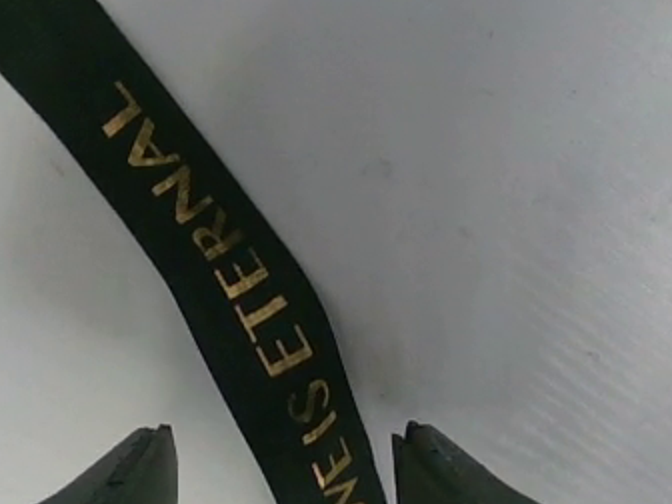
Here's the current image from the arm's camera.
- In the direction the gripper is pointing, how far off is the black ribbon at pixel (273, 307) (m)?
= 0.023
